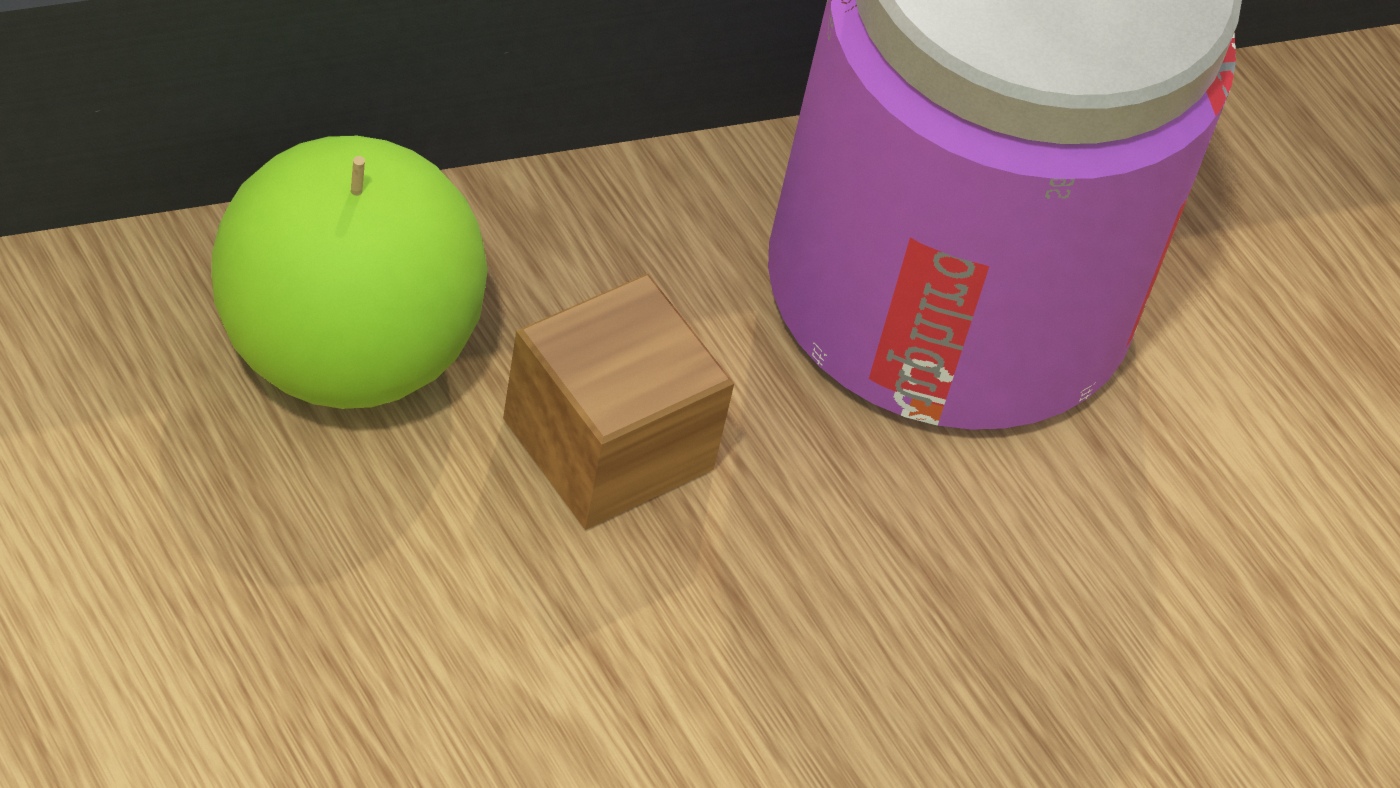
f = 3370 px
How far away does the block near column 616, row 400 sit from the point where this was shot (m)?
0.725 m

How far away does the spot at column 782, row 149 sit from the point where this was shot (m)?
0.820 m

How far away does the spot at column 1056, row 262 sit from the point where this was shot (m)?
0.722 m

